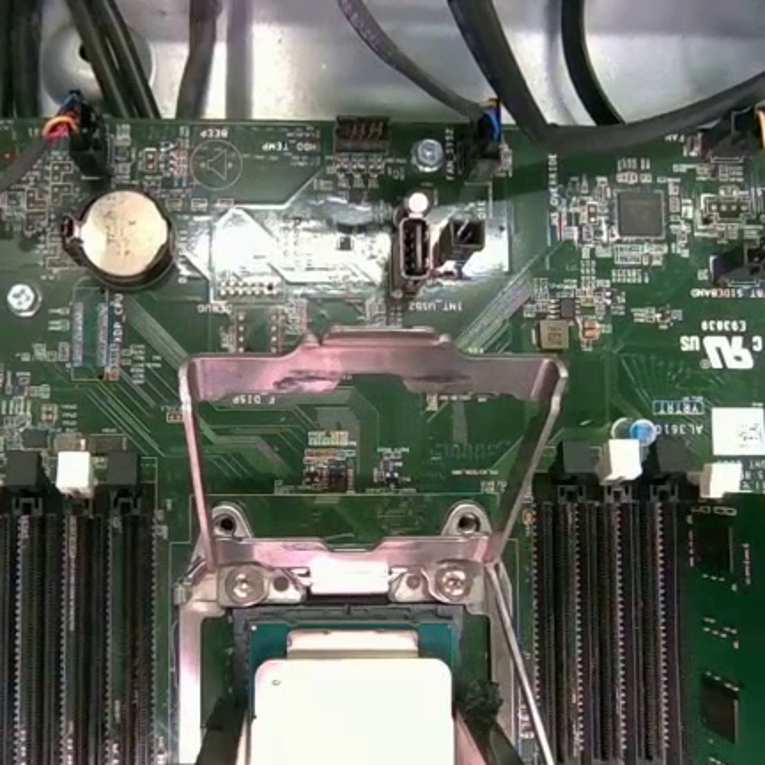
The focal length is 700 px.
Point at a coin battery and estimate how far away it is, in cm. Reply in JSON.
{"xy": [121, 236], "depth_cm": 15.9}
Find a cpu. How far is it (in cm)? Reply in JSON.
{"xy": [349, 753], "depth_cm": 14.5}
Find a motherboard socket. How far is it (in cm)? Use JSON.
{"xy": [332, 578], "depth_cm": 15.5}
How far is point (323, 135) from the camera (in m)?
0.168
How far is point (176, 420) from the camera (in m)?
0.162
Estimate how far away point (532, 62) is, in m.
0.185
